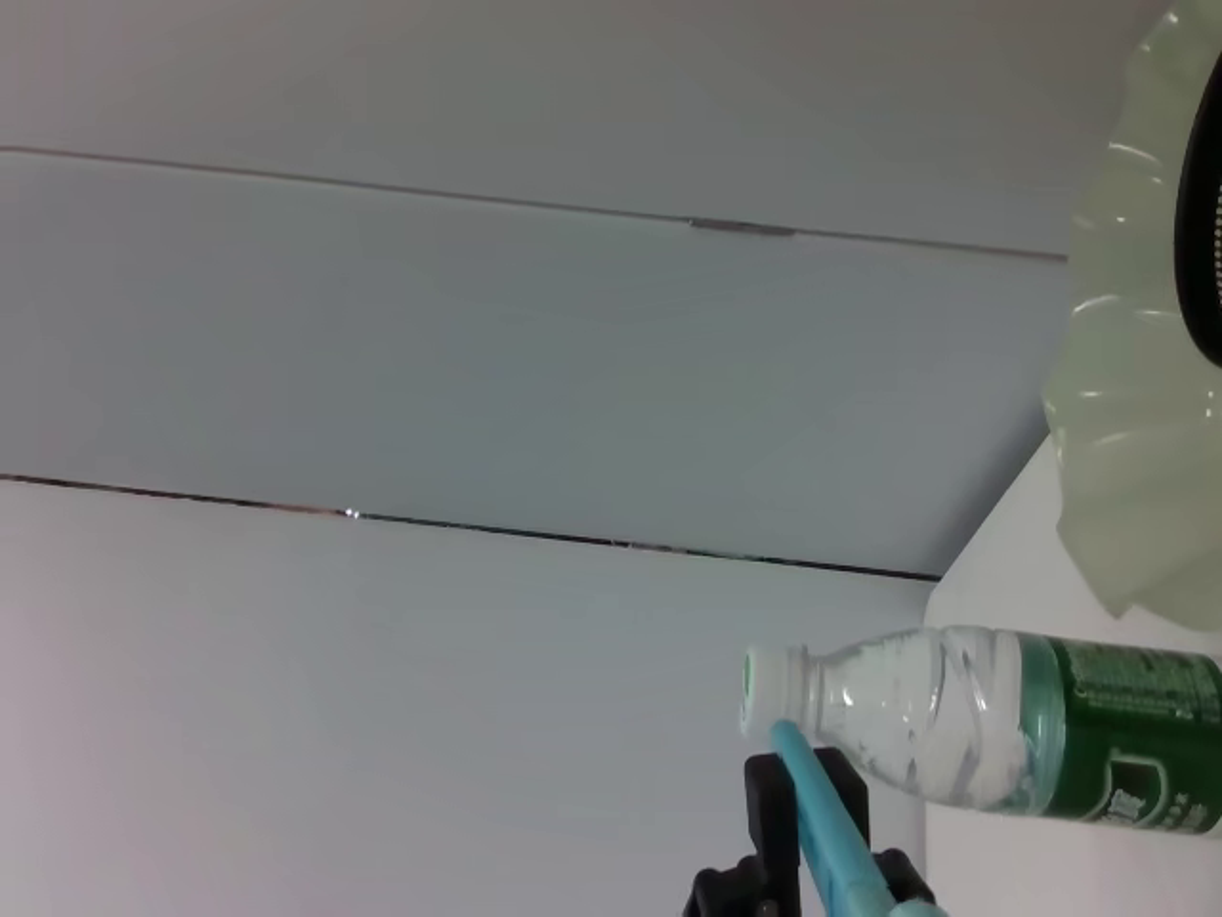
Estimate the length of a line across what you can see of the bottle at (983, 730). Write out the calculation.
Physical size ≈ 5.8 cm
Opposite edges: (975, 809), (994, 629)
Apparent size = √((994 - 975)² + (809 - 629)²) = 181 px
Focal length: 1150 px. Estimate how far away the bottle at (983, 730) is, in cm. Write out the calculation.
Depth = focal length × physical size / apparent size = 1150 × 5.8 / 181 = 36.9 cm
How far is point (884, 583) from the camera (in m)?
0.880
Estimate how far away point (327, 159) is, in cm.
52.9
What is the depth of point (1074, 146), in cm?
47.2
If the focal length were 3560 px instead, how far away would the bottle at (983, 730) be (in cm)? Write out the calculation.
Depth = focal length × physical size / apparent size = 3560 × 5.8 / 181 = 114.1 cm
